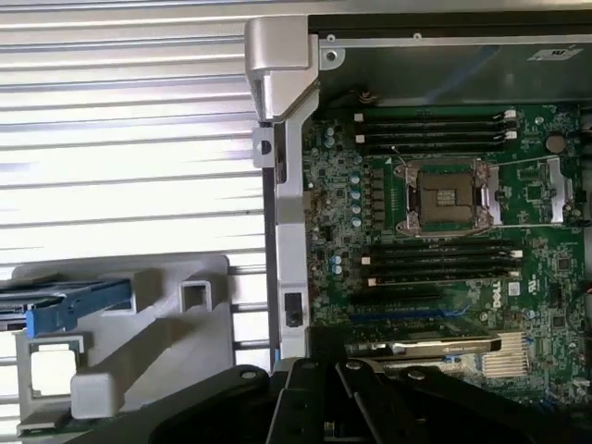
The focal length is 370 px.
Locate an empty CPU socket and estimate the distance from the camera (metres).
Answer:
(449, 194), 0.361 metres

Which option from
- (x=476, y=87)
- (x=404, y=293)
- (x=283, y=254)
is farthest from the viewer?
(x=404, y=293)

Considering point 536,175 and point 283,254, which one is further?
point 536,175

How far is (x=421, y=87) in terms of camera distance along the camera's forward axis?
312mm

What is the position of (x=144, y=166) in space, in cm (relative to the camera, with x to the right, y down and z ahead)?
(-15.4, -6.2, 37.1)

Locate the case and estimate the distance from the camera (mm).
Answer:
[282,185], 223 mm

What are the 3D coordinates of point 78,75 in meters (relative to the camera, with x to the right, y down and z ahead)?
(-0.223, -0.155, 0.370)

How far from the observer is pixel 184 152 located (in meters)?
0.372

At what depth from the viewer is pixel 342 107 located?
35.0 centimetres

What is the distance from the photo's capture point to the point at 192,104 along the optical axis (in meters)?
0.371

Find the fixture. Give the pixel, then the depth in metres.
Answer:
(158, 325), 0.356 metres

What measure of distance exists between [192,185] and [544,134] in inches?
14.19

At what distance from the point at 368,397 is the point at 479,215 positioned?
1.062 ft

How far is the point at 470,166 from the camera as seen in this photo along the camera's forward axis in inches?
14.21

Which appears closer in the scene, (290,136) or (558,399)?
(290,136)

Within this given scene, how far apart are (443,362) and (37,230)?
43.4 centimetres

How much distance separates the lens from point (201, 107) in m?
0.371

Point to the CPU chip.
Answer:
(51,371)

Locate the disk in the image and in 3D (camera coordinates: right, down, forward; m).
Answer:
(74, 303), at (-0.152, 0.053, 0.248)

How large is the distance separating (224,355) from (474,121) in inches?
13.56

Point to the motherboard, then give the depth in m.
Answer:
[526, 240], 0.365 m

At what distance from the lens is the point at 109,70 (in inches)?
14.55

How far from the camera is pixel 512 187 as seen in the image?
1.196ft
